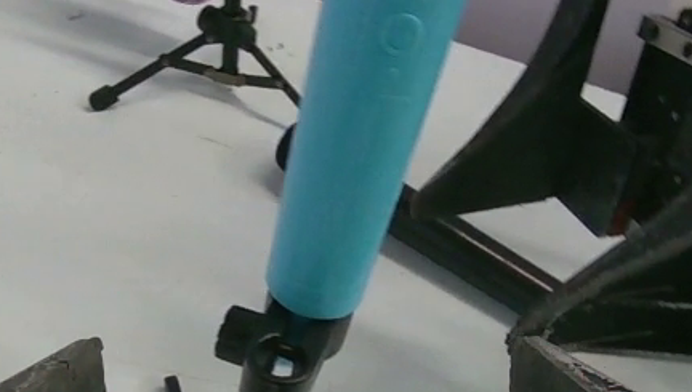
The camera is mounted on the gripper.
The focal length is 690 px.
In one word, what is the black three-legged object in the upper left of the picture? Tripod
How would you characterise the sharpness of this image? The image is somewhat soft and grainy, with little fine detail.
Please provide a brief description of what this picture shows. The picture shows a turquoise cylindrical object attached to a black fitting above a white surface, with a small black tripod behind it and dark gripper parts at the edges.
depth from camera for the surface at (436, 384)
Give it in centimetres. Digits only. 41.6
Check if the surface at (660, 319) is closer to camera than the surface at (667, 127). Yep.
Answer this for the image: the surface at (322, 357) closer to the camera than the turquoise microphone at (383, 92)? Nope.
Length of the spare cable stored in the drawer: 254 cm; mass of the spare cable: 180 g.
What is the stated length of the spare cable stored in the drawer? The stated length of the spare cable is 254 cm.
